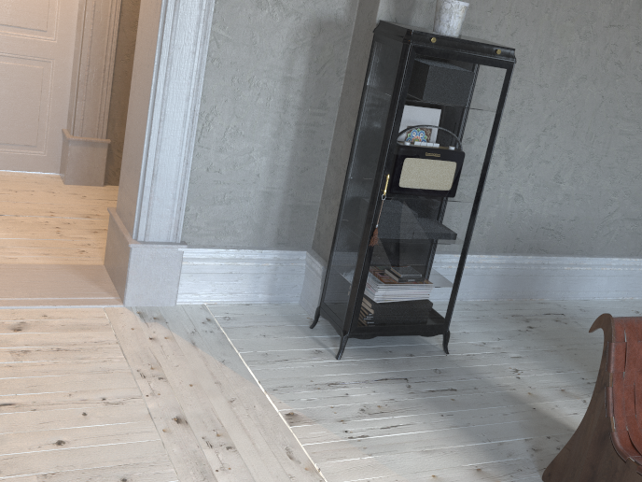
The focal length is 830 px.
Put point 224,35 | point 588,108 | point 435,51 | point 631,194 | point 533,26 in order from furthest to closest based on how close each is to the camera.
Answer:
point 631,194 > point 588,108 > point 533,26 > point 224,35 > point 435,51

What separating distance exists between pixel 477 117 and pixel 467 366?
118 centimetres

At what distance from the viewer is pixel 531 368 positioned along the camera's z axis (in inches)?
156

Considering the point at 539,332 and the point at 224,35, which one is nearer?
the point at 224,35

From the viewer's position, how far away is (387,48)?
3.42m

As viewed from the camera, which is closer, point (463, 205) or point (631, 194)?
point (463, 205)

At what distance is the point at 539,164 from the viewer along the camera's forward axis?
4.59 m

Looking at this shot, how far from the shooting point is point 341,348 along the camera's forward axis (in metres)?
3.70

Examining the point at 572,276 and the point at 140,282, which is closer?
the point at 140,282

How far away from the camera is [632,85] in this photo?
4653 millimetres

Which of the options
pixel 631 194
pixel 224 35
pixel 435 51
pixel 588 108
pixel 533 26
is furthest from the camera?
pixel 631 194

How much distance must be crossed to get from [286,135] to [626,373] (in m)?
1.90

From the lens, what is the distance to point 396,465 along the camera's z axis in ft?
9.77

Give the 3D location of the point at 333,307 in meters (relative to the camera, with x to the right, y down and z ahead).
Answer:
(0.06, 0.31, 3.80)

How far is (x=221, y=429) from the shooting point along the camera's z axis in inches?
119

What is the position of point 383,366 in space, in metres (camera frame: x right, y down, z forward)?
(0.28, 0.56, 3.71)

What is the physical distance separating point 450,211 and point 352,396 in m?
0.93

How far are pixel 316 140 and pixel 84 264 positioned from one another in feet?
4.28

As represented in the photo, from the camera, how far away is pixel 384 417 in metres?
3.29

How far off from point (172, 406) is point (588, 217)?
9.53 ft

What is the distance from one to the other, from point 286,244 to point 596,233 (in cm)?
206

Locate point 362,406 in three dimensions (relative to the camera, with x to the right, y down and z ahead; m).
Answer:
(0.17, 0.67, 3.34)

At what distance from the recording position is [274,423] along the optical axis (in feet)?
10.2
